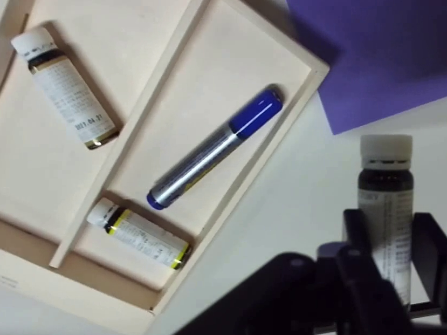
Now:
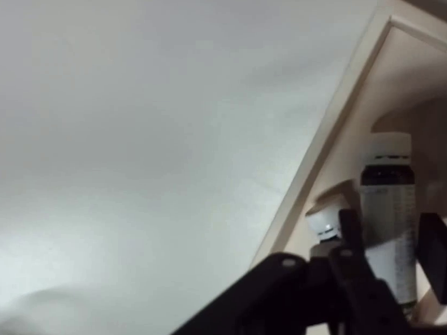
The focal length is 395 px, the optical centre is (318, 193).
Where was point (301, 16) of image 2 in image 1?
out of view
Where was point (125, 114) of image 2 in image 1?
out of view
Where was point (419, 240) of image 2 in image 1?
on the gripper
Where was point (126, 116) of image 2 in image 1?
out of view
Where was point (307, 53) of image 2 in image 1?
out of view
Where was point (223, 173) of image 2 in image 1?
out of view
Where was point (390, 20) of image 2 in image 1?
out of view
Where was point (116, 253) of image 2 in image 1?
out of view
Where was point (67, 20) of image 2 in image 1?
out of view
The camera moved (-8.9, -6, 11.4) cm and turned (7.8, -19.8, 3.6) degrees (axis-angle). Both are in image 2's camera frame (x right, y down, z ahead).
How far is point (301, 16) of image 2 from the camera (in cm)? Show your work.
In image 1: out of view, so can't triangulate
Depth by eye: about 17.7 cm
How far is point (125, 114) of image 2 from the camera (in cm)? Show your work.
In image 1: out of view, so can't triangulate
Depth by eye: about 21.3 cm
